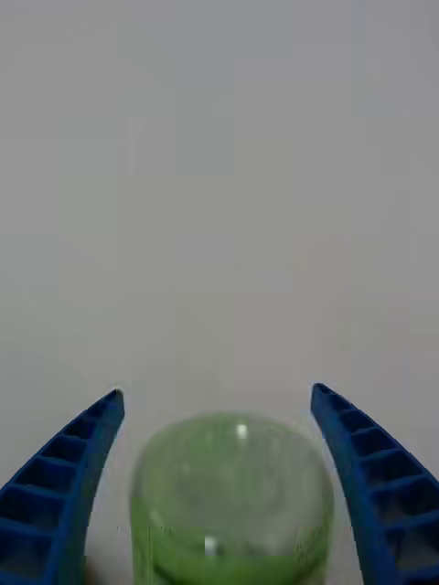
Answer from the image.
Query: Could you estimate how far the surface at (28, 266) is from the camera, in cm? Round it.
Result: 25
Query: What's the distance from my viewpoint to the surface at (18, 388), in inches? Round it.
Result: 10
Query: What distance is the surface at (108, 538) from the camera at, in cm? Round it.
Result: 28
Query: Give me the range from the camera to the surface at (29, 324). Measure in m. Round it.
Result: 0.25
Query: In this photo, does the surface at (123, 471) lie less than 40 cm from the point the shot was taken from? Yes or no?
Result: yes
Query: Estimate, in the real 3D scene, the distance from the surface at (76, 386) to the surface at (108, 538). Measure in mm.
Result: 127
